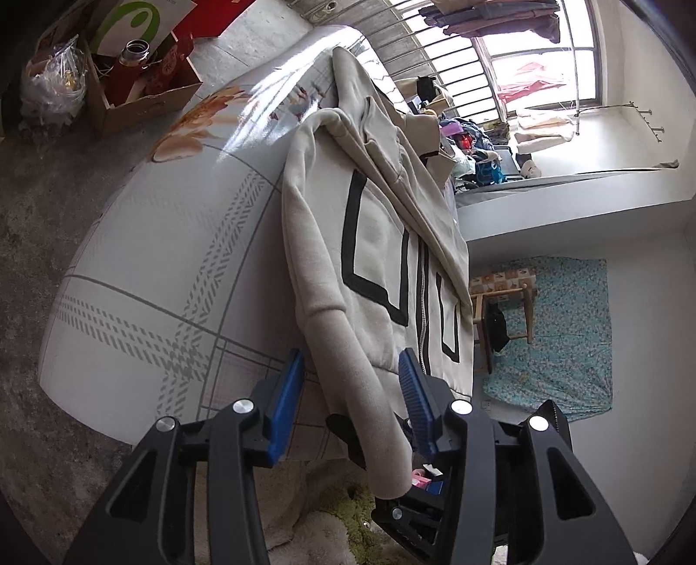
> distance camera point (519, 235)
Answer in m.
1.522 metres
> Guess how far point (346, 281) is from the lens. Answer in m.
0.202 metres
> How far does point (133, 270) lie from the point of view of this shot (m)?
0.091 metres
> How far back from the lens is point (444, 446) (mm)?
66 millimetres
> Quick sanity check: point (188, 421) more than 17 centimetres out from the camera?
no
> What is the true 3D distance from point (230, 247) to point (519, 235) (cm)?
189.6 centimetres
